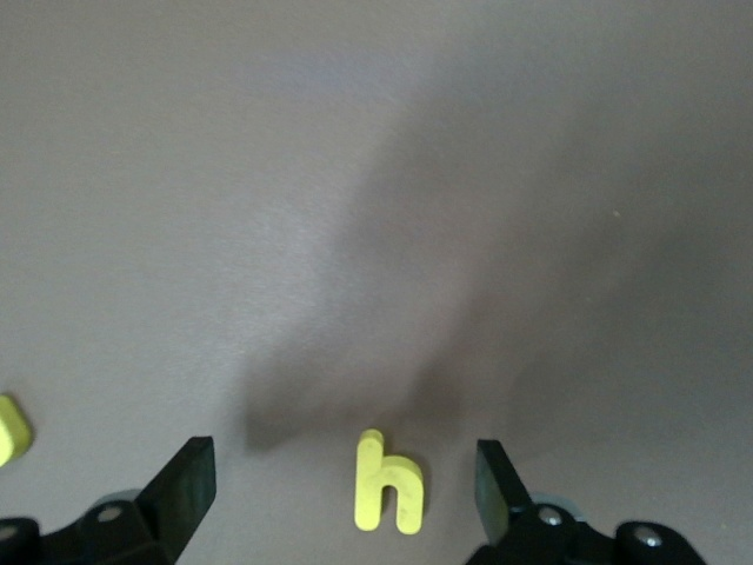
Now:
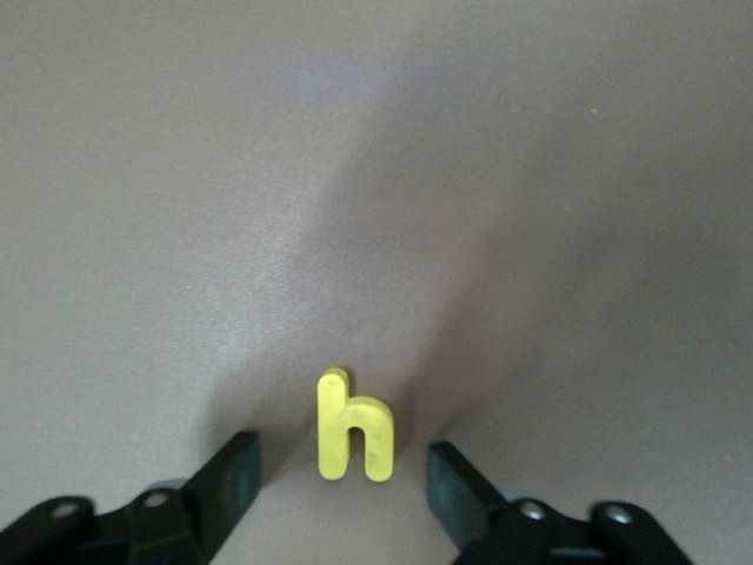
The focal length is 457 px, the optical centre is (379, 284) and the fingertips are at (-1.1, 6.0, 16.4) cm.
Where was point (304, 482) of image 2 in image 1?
[339, 528]
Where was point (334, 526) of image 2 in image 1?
out of view
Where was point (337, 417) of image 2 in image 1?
[373, 476]
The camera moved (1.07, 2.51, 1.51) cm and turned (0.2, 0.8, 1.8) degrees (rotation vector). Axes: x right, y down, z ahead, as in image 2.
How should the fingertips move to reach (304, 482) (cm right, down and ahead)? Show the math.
Same point in image 1: (339, 528)
Lens distortion: small
Corrected for the turn = (339, 528) rotated by (-0.2, -0.8, -1.8) degrees = (340, 532)
Parallax in y = 532 - 482 = 50 px
Pixels from centre = 532 - 284 = 248 px
Depth = (focal length * move down - pixels from centre * move ahead) / parallax = (457 * 2.51 - 248 * 1.51) / 50 = (1147.07 - 374.48) / 50 = 772.59 / 50 = 15.5 cm
Right of the camera = (x - centre x) * depth / focal length = (304 - 379) * 15.5 / 457 = -2.5 cm
Down from the camera = (y - centre y) * depth / focal length = (482 - 284) * 15.5 / 457 = 6.7 cm
Offset = (right, down, depth) - fingertips = (-2.5, 6.7, 15.5) - (-1.1, 6.0, 16.4) = (-1.4, 0.7, -0.9) cm
Between the fingers? yes
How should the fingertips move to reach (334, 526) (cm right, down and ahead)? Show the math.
Same point in image 1: out of view, so can't triangulate
Estimated depth: about 15.0 cm
Right of the camera = (x - centre x) * depth / focal length = (334 - 379) * 15.0 / 457 = -1.5 cm
Down from the camera = (y - centre y) * depth / focal length = (526 - 284) * 15.0 / 457 = 7.9 cm
Offset = (right, down, depth) - fingertips = (-1.5, 7.9, 15.0) - (-1.1, 6.0, 16.4) = (-0.4, 1.9, -1.4) cm
Between the fingers? no
